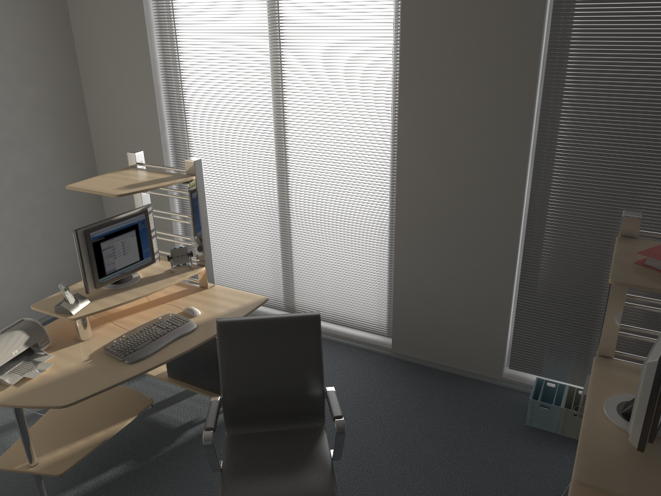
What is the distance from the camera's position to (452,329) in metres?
3.91

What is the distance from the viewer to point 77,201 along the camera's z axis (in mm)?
4900

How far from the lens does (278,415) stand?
2.75 metres

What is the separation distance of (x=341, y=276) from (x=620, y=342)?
1893 millimetres

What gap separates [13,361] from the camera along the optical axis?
288cm

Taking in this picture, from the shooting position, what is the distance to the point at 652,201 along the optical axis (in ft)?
10.2

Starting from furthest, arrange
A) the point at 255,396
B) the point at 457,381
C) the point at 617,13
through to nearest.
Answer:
1. the point at 457,381
2. the point at 617,13
3. the point at 255,396

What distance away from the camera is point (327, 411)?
3647 millimetres

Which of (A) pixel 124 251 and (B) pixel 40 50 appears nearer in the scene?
(A) pixel 124 251

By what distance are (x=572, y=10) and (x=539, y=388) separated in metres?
2.23

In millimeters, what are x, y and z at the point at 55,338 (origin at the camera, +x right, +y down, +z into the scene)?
(-1500, 495, 3126)

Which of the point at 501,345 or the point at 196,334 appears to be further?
the point at 501,345

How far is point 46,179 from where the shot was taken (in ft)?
15.1

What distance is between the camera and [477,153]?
3.41m

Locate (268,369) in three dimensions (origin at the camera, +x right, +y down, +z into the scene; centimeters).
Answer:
(-29, 56, 266)

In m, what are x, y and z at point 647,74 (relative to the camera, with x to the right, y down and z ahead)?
(1.62, -0.89, 2.93)

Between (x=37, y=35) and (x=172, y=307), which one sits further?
(x=37, y=35)

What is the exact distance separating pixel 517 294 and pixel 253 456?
6.79 ft

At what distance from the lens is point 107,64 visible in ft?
14.9

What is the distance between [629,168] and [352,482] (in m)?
2.27

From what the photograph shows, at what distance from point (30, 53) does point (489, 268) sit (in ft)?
12.1

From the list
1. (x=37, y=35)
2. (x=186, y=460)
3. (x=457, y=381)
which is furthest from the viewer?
(x=37, y=35)

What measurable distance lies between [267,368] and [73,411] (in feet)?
4.48
